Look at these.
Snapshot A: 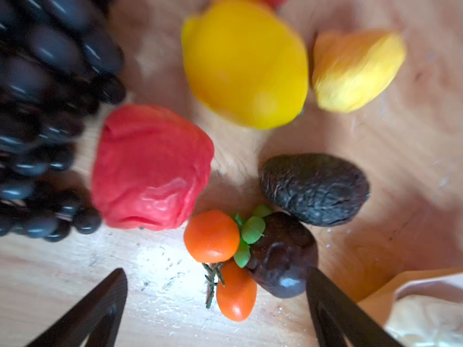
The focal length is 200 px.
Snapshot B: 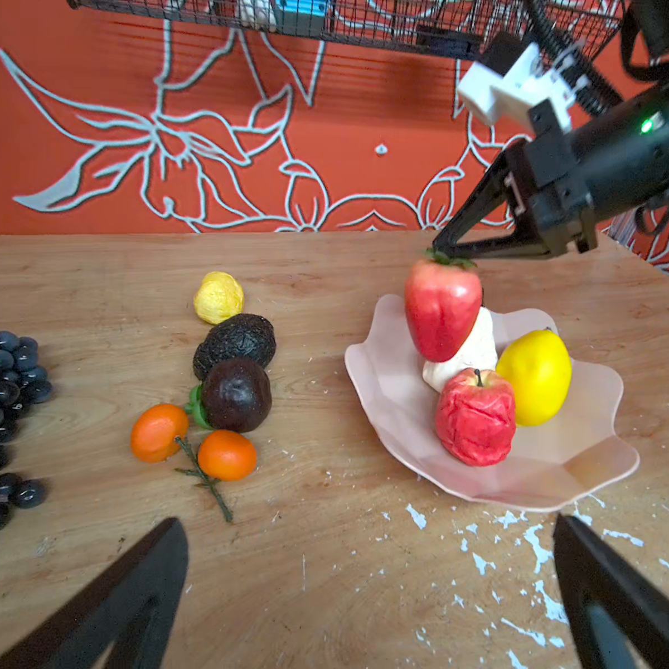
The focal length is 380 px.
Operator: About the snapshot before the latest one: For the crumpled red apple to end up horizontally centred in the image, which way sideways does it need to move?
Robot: right
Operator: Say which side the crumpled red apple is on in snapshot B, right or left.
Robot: right
